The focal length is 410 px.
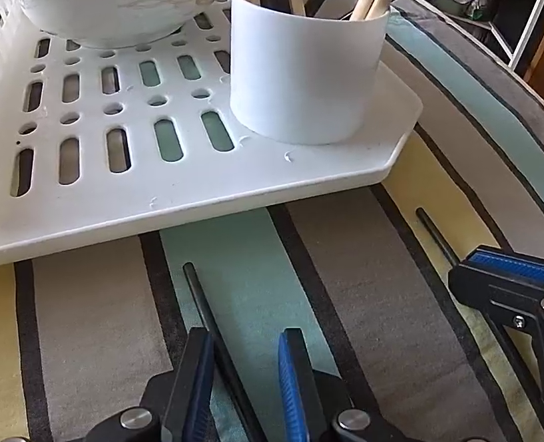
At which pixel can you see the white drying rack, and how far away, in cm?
(95, 196), 14.9 cm

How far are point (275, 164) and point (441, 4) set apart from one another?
4.874 ft

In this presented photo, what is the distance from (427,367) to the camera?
13.3 cm

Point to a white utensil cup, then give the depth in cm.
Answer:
[306,63], 14.7 cm

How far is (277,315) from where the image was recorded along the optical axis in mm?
139

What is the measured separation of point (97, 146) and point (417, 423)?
0.17 metres

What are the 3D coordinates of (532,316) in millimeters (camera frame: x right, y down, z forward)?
(90, 32, 117)

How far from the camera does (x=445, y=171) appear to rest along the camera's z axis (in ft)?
0.66

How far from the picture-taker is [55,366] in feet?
0.38

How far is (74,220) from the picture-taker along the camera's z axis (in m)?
0.14

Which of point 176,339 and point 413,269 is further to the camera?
point 413,269

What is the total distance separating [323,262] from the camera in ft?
0.51

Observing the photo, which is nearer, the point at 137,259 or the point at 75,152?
the point at 137,259

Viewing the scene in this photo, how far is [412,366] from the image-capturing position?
133 mm

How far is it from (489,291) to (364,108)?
0.10 metres

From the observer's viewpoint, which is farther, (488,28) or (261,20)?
(488,28)

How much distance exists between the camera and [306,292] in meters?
0.15

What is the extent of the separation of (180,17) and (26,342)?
0.19 metres

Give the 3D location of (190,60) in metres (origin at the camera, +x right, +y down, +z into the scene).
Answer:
(-0.048, -0.096, 0.226)
